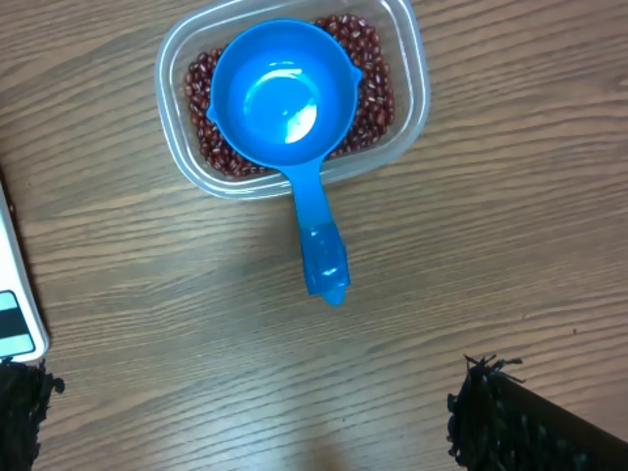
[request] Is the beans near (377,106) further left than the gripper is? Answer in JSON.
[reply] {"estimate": false}
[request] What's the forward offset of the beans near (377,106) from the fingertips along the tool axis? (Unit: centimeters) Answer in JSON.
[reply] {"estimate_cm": 22.0}
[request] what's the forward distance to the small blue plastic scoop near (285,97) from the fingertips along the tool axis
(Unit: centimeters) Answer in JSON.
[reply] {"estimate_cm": 23.7}
